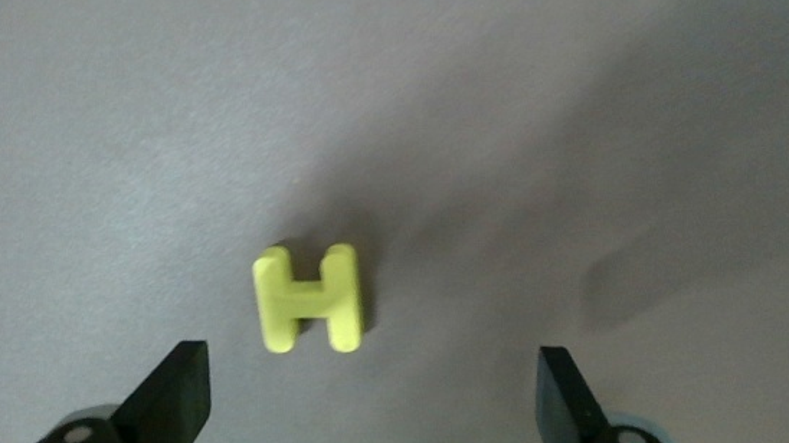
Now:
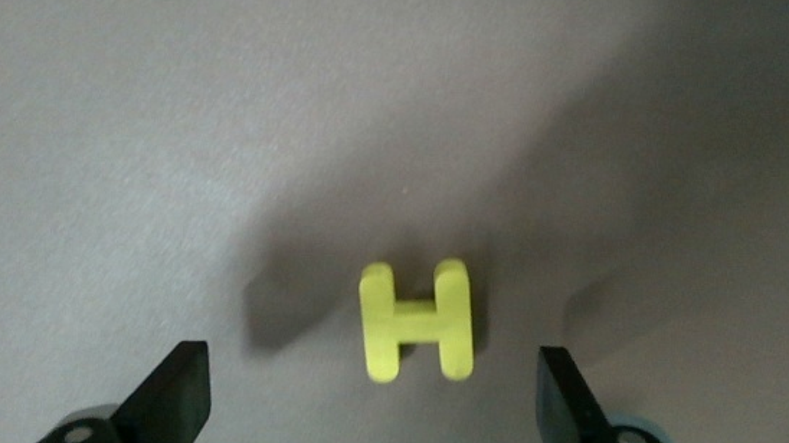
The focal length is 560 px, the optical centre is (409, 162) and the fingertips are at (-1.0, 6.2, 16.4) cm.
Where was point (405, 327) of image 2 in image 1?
[297, 305]
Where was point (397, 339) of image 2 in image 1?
[291, 316]
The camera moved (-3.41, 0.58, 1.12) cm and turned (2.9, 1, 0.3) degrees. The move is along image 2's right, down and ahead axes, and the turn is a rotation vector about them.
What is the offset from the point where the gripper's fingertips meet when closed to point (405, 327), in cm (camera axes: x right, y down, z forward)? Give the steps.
In image 1: (297, 305)
Lens distortion: small
Corrected for the turn = (297, 305) rotated by (-2.9, -1, -0.3) degrees = (286, 337)
Parallax in x = 286 − 405 = -119 px
Pixels from centre = 286 − 409 = -123 px
Depth = (focal length × move right − pixels from centre × move ahead) / parallax = (560 × (-3.41) − (-123) × 1.12) / (-119) = (-1909.6 − (-137.76)) / (-119) = -1771.84 / (-119) = 14.9 cm
Right of the camera = (x − centre x) × depth / focal length = (405 − 409) × 14.9 / 560 = -0.1 cm
Down from the camera = (y − centre y) × depth / focal length = (327 − 162) × 14.9 / 560 = 4.4 cm
From the fingertips = (right, down, depth) − fingertips = (-0.1, 4.4, 14.9) − (-1.0, 6.2, 16.4) = (0.9, -1.8, -1.5) cm
Between the fingers? no
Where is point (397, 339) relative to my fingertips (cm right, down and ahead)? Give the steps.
In image 1: (291, 316)
Lens distortion: small
Corrected for the turn = (291, 316) rotated by (-2.9, -1, -0.3) degrees = (280, 348)
Parallax in x = 280 − 397 = -117 px
Pixels from centre = 280 − 409 = -129 px
Depth = (focal length × move right − pixels from centre × move ahead) / parallax = (560 × (-3.41) − (-129) × 1.12) / (-117) = (-1909.6 − (-144.48)) / (-117) = -1765.12 / (-117) = 15.1 cm
Right of the camera = (x − centre x) × depth / focal length = (397 − 409) × 15.1 / 560 = -0.3 cm
Down from the camera = (y − centre y) × depth / focal length = (339 − 162) × 15.1 / 560 = 4.8 cm
From the fingertips = (right, down, depth) − fingertips = (-0.3, 4.8, 15.1) − (-1.0, 6.2, 16.4) = (0.7, -1.4, -1.3) cm
Between the fingers? maybe
